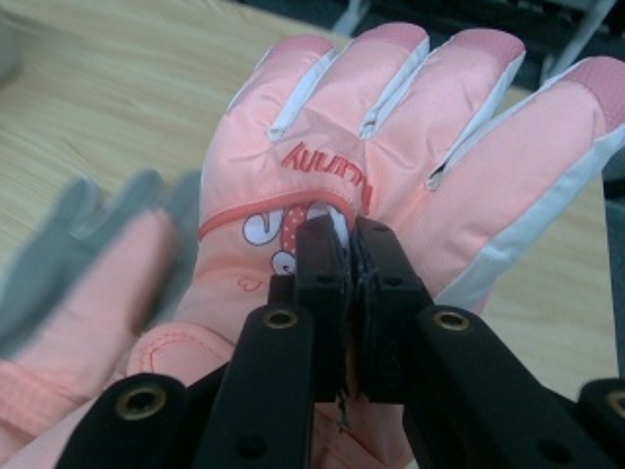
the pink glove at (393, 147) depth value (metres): 0.14
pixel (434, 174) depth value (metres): 0.14
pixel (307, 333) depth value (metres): 0.07
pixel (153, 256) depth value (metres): 0.21
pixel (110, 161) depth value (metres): 0.31
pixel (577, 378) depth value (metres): 0.26
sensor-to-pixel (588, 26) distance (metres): 1.30
